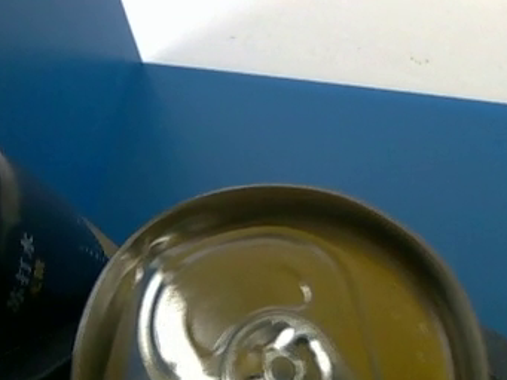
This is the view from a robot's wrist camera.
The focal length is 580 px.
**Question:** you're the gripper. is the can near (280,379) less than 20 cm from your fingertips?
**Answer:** yes

